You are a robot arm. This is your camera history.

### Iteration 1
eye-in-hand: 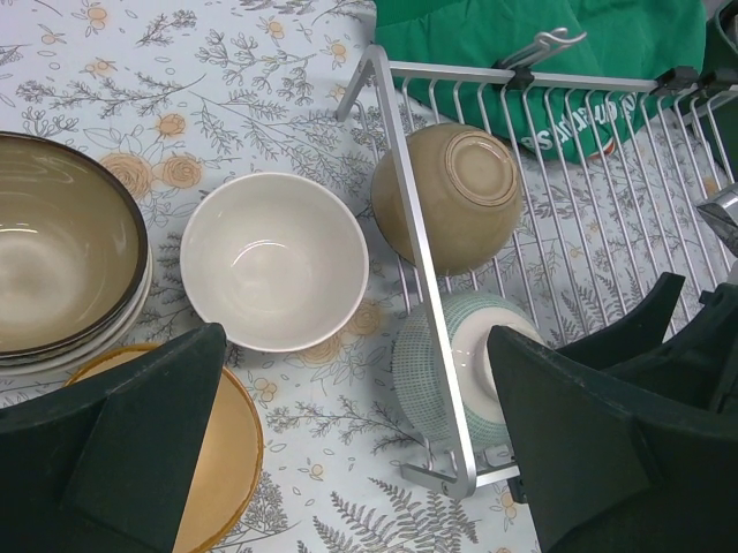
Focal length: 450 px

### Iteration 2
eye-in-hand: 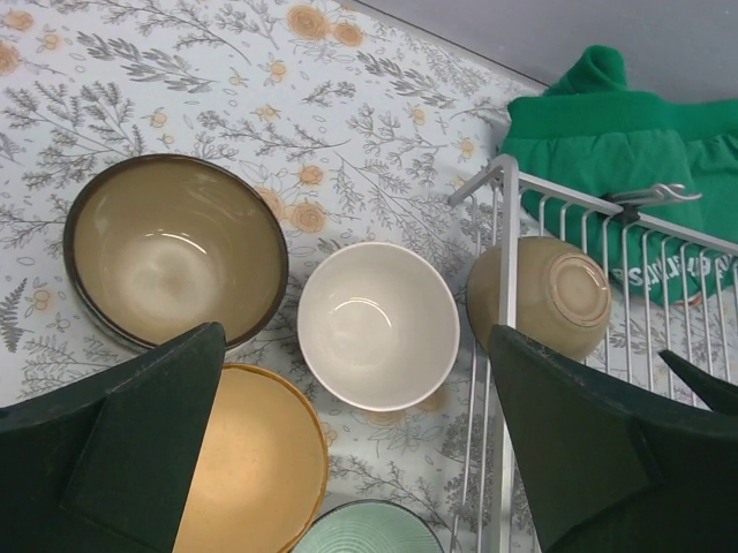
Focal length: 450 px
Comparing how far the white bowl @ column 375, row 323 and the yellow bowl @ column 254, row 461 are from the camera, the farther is the white bowl.
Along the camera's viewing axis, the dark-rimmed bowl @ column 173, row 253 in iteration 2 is 274 millimeters out.
